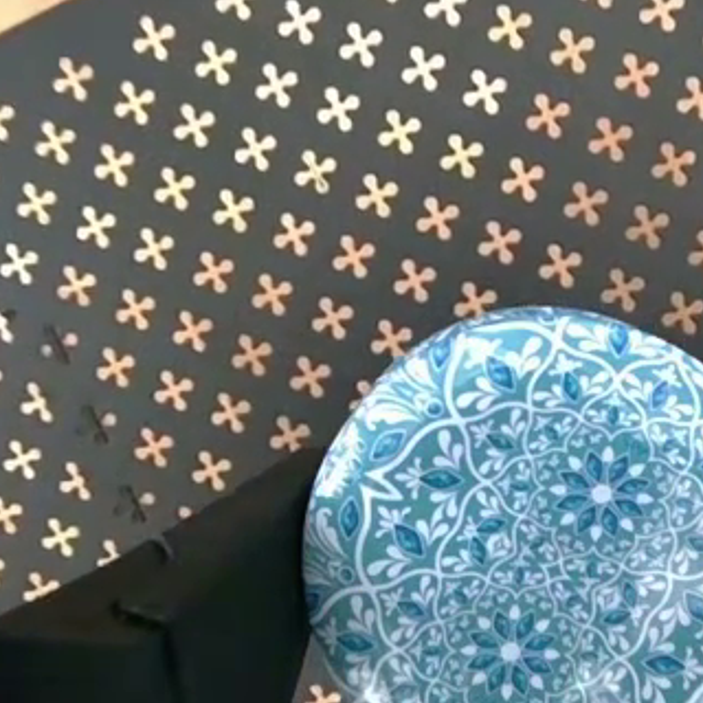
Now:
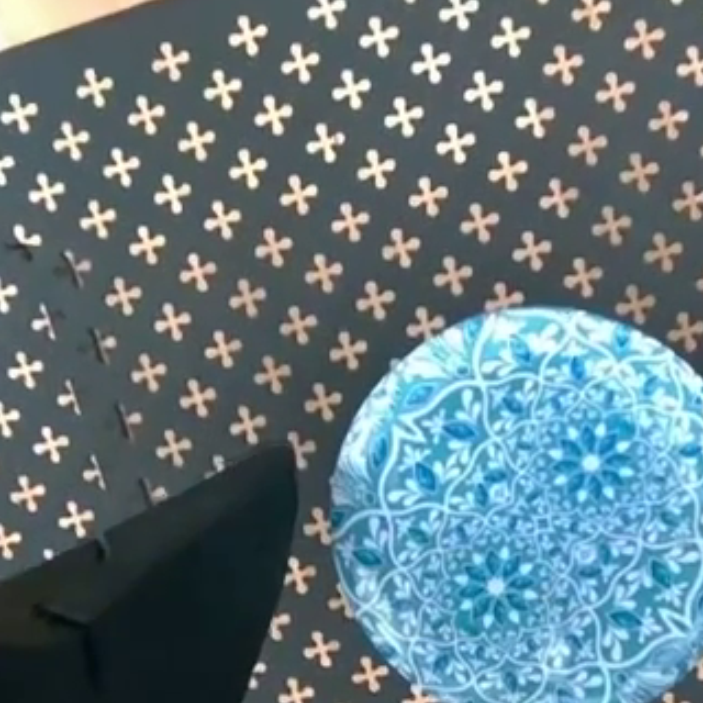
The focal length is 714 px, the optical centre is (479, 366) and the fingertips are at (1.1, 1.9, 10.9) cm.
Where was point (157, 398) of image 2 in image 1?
[186, 417]
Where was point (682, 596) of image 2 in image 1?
out of view
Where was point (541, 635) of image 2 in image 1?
[571, 698]
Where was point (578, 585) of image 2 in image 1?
[605, 634]
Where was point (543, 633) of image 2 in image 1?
[573, 695]
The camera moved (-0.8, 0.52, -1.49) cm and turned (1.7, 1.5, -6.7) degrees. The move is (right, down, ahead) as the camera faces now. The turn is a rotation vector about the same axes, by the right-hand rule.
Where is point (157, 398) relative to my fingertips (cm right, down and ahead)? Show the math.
Same point in image 1: (186, 417)
Lens distortion: small
With the camera's turn undone = (186, 417) rotated by (-1.7, -1.5, 6.7) degrees = (158, 403)
Parallax in y = 403 − 398 = 5 px, too small to triangulate
Estimated depth ≈ 14.1 cm
Right of the camera = (x − centre x) × depth ÷ focal length = (157 − 479) × 14.1 ÷ 714 = -6.4 cm
Down from the camera = (y − centre y) × depth ÷ focal length = (398 − 366) × 14.1 ÷ 714 = 0.6 cm
From the fingertips = (right, down, depth) − fingertips = (-6.4, 0.6, 14.1) − (1.1, 1.9, 10.9) = (-7.5, -1.3, 3.2) cm
If I closed now, would that point be between the fingertips? no
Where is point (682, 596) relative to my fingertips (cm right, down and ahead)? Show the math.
Same point in image 1: out of view, so can't triangulate
Estimated depth ≈ 10.0 cm
Right of the camera = (x − centre x) × depth ÷ focal length = (682 − 479) × 10.0 ÷ 714 = 2.8 cm
Down from the camera = (y − centre y) × depth ÷ focal length = (596 − 366) × 10.0 ÷ 714 = 3.2 cm
From the fingertips = (right, down, depth) − fingertips = (2.8, 3.2, 10.0) − (1.1, 1.9, 10.9) = (1.7, 1.3, -0.9) cm
If I closed now, would that point be between the fingertips? yes
